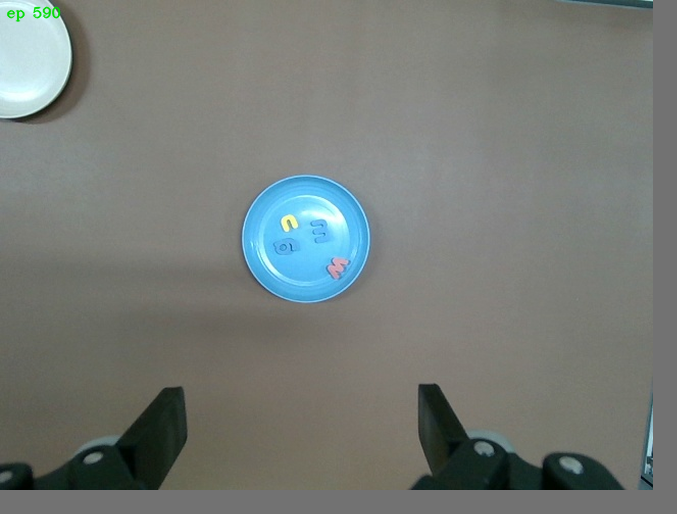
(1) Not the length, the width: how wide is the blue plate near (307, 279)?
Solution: 200 mm
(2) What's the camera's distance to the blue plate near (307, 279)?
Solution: 633 mm
